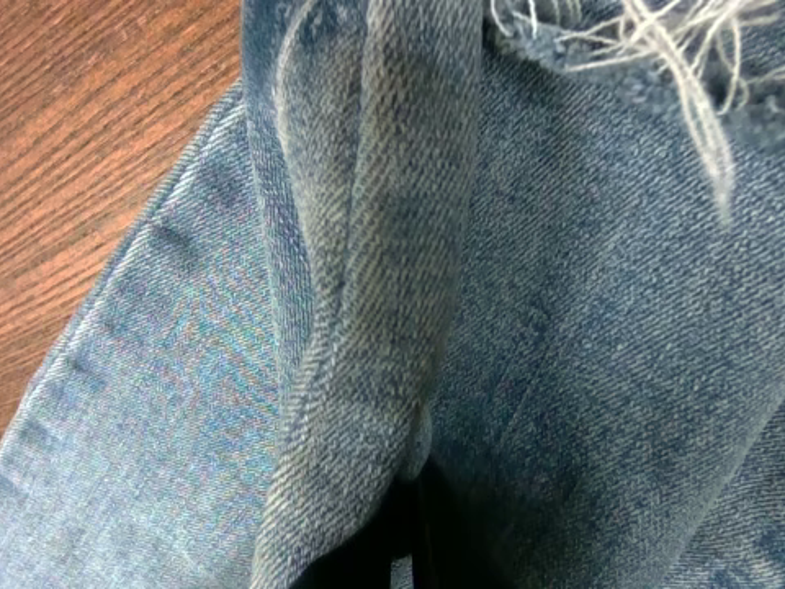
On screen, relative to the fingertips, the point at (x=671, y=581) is lower.
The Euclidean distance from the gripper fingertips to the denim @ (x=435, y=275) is 1.5 inches.
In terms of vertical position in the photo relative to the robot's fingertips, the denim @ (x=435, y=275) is further up.
